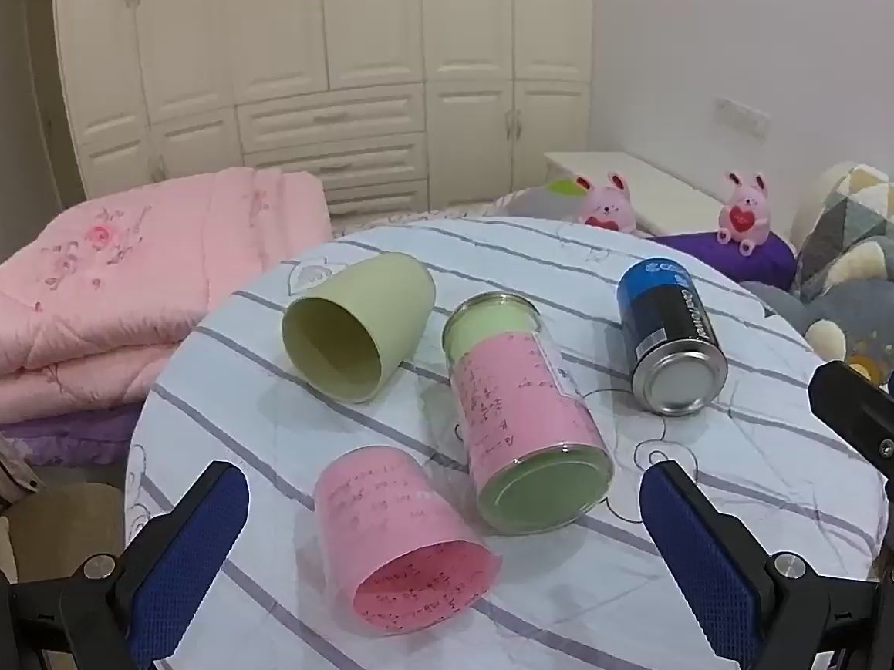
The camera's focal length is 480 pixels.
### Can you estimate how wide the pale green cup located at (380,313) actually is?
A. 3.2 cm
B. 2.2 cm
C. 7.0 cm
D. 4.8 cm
C.

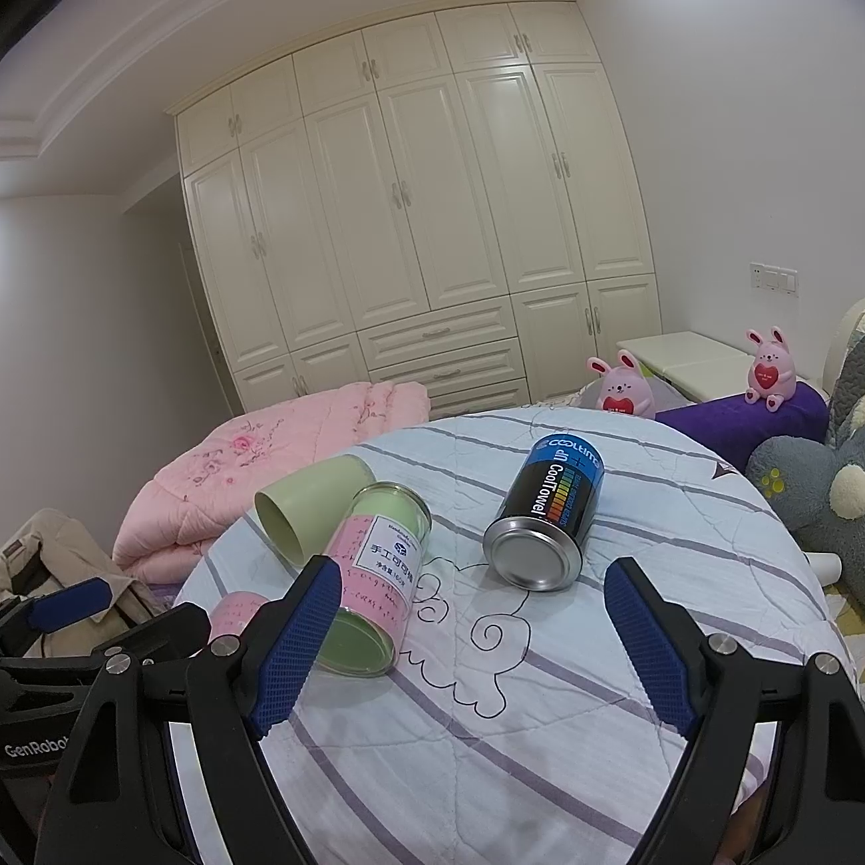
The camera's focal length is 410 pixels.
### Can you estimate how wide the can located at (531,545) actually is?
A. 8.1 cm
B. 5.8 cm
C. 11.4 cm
B.

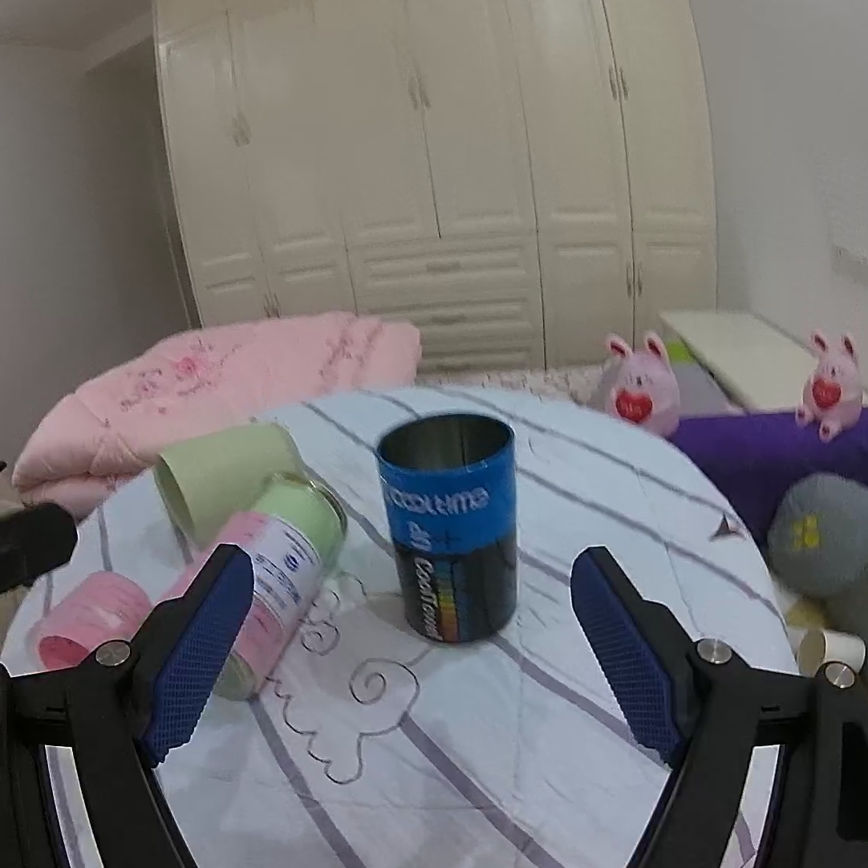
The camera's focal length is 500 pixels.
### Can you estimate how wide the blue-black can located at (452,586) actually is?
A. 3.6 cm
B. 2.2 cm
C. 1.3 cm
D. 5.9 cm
D.

